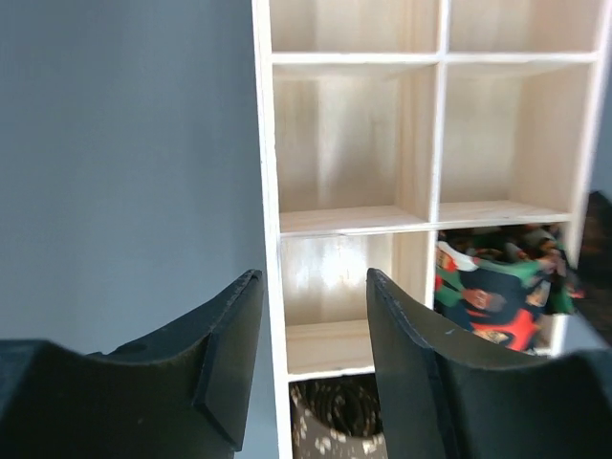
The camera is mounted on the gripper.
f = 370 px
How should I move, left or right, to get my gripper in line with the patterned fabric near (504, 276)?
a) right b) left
a
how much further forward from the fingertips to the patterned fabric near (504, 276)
0.009m
